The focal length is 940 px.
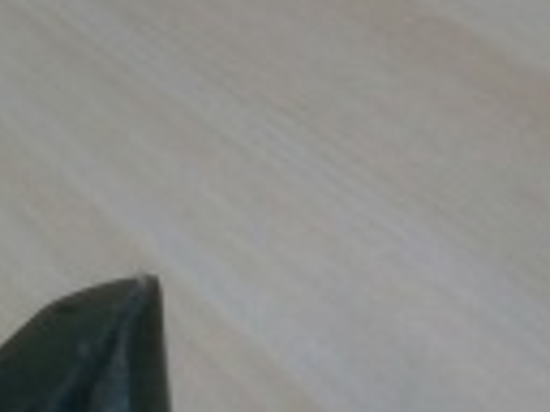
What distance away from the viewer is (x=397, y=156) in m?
0.183

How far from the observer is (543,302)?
0.507ft

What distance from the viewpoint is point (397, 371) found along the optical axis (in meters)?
0.154

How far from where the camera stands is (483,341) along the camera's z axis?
0.153 metres

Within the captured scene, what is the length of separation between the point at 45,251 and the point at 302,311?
0.056 m

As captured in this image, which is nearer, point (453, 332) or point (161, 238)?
point (453, 332)

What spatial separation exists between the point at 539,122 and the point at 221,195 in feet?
0.210

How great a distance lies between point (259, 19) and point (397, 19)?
0.032 m

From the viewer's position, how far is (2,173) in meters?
0.207

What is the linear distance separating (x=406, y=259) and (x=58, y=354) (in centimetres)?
9.5

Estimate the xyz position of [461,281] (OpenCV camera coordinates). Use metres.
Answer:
(0.033, 0.013, 0.162)

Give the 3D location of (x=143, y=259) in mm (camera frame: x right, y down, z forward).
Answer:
(-24, 10, 183)

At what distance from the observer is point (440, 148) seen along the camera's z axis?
18.1 centimetres

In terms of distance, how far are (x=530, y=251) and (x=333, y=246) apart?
0.036 meters

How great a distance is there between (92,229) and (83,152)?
2.1 centimetres

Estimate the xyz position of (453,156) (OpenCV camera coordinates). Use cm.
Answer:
(3.5, -1.0, 17.9)

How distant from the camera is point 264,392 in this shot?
159mm

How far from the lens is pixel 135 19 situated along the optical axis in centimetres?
22.8

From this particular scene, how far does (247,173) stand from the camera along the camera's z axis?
190 mm
